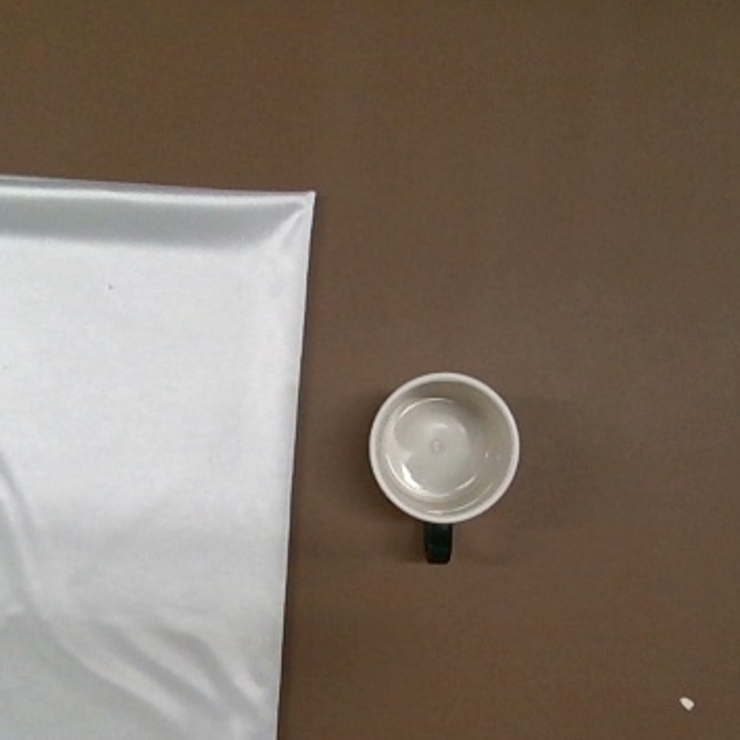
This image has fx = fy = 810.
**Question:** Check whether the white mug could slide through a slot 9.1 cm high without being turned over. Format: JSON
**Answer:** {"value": true}

